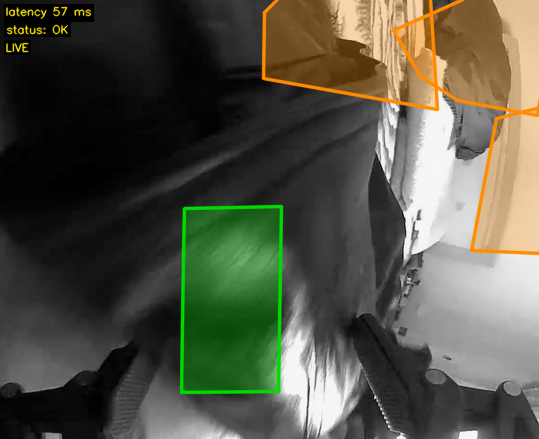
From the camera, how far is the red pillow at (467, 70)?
approx. 30.4 in
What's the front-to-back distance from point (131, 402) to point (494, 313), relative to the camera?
approx. 46.5 in
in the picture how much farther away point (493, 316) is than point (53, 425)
approx. 47.8 in
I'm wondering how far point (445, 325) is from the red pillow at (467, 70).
approx. 53.4 in
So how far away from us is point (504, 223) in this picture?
approx. 43.9 in
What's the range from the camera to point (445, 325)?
approx. 55.9 in
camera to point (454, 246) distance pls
approx. 50.3 in
